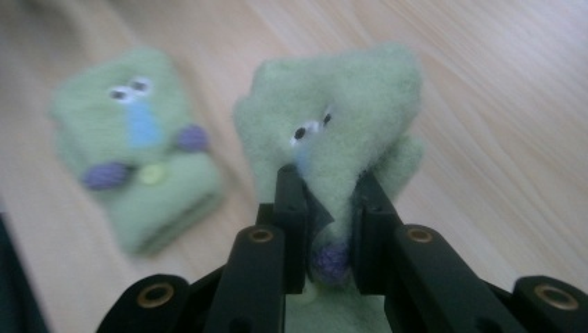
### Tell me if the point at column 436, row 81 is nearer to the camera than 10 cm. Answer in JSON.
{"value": false}

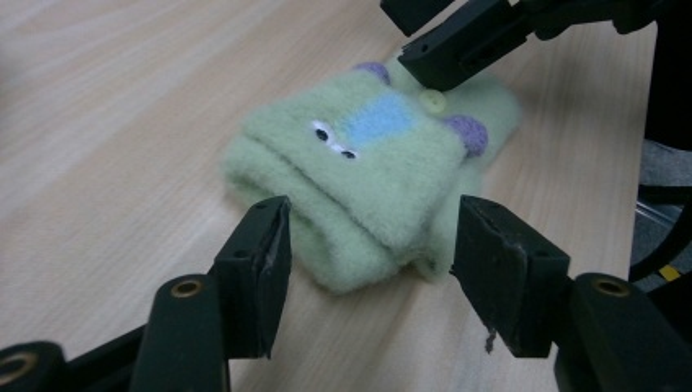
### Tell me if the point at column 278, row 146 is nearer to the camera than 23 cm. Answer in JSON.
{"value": true}

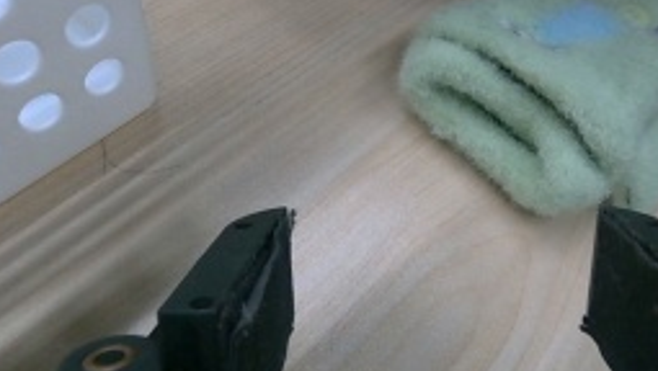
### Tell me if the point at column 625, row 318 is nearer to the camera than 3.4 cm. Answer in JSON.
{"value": false}

